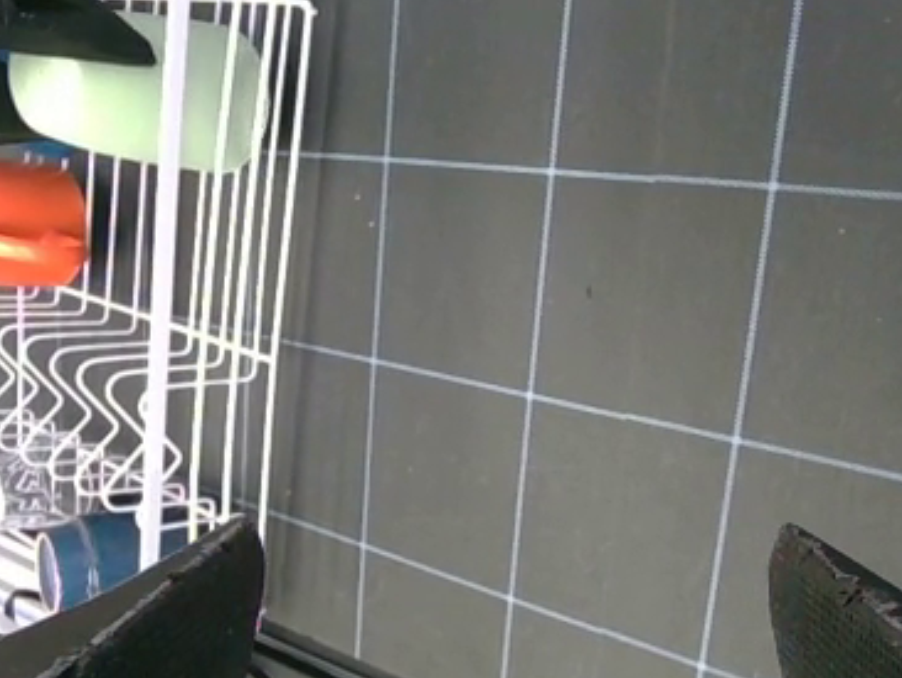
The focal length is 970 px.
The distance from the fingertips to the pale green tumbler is 391 mm.
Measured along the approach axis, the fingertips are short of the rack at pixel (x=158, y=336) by 245 mm.
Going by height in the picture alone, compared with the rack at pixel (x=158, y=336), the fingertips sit lower.
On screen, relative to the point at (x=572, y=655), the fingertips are higher.
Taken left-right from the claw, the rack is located 177 mm to the left.
